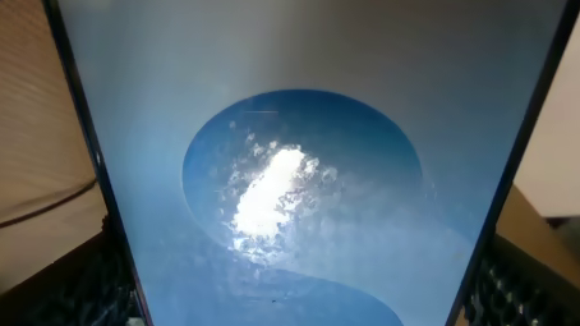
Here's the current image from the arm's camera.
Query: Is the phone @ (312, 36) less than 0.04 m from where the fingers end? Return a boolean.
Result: false
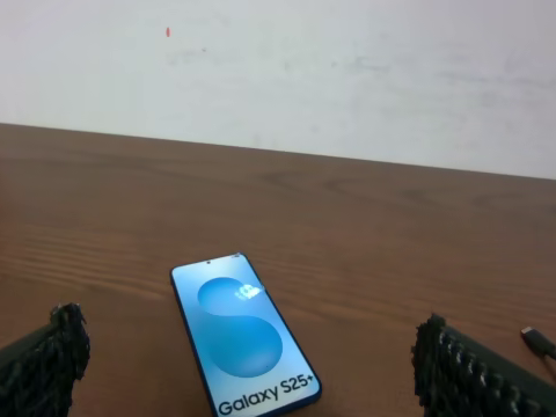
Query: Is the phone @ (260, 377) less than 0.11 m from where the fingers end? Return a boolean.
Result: false
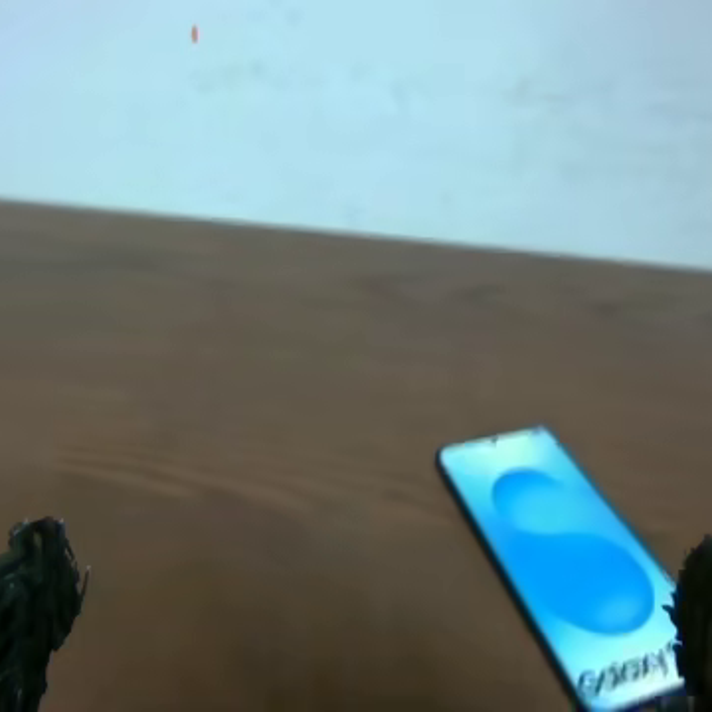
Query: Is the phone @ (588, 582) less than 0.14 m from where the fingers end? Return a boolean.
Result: false
